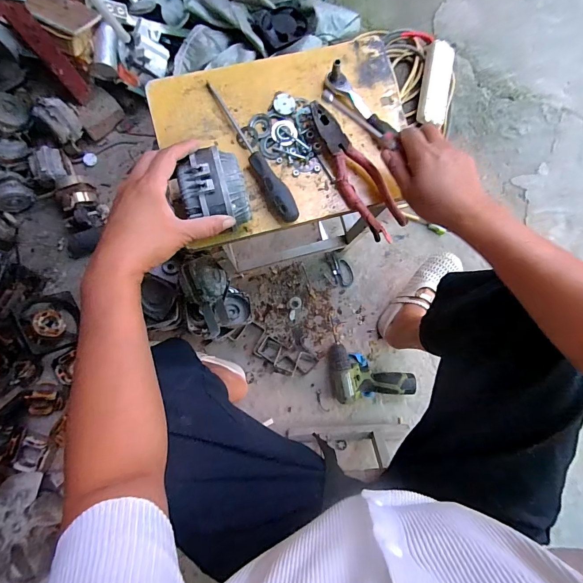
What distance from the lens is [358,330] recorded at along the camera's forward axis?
879 millimetres

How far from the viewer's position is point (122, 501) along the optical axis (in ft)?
0.917

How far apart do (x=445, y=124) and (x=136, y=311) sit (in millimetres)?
961

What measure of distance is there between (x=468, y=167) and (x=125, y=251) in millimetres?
361

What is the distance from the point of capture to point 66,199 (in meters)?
0.774

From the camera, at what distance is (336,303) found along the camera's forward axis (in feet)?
2.879

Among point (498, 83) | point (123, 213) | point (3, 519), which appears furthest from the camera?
point (498, 83)

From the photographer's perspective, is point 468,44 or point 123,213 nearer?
point 123,213

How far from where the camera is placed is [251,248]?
0.877m

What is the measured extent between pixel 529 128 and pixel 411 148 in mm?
857

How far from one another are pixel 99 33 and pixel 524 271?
0.964 metres

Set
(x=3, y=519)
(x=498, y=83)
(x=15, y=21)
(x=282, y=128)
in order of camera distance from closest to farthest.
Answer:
(x=282, y=128) < (x=15, y=21) < (x=3, y=519) < (x=498, y=83)

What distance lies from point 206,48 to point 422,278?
0.758m

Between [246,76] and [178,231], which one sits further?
[246,76]

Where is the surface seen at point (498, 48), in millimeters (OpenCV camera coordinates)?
(627, -737, 1021)

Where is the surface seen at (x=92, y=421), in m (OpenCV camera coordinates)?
(-0.169, 0.110, 0.301)

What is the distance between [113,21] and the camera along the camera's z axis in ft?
2.120

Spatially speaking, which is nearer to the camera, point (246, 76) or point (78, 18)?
point (246, 76)

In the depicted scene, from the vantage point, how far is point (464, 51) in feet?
3.324

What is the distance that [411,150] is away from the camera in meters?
0.383

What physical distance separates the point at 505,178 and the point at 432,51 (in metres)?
0.405

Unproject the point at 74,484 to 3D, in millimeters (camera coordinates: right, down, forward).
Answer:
(-180, 160, 297)

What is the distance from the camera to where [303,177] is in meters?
0.459
